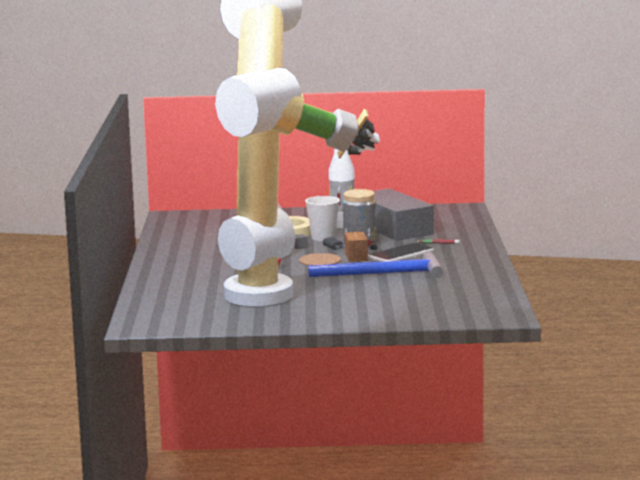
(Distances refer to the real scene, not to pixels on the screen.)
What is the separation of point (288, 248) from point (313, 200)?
0.49 m

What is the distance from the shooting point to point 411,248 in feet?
12.17

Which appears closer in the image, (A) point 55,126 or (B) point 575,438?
(B) point 575,438

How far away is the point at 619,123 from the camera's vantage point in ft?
19.46

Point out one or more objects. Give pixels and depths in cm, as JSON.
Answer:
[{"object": "hammer", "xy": [379, 267], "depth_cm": 353.8}, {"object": "cup", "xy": [322, 216], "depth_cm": 379.4}]

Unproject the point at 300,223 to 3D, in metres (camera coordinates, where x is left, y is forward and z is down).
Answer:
(0.047, 3.921, -0.039)

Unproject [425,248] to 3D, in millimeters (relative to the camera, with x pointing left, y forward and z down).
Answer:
(-238, 3707, 19)

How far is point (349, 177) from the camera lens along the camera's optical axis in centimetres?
389.8

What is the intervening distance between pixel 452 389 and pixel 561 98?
6.219ft

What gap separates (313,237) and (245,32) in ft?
2.70

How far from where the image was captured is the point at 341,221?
3920 mm

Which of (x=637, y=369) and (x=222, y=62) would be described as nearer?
(x=637, y=369)

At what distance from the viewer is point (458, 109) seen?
4.18m

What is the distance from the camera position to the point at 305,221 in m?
3.90

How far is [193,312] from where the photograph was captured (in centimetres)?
332.0

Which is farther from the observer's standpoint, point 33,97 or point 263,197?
point 33,97

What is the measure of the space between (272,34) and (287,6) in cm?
12.3

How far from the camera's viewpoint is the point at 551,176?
6.04 meters
